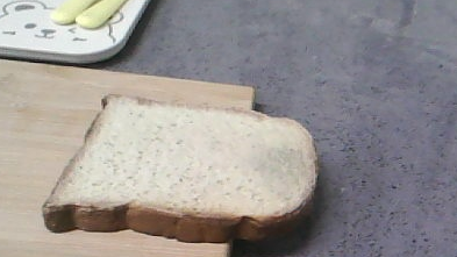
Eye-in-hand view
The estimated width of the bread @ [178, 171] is 136 mm.
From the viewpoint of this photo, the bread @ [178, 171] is 322 mm away.
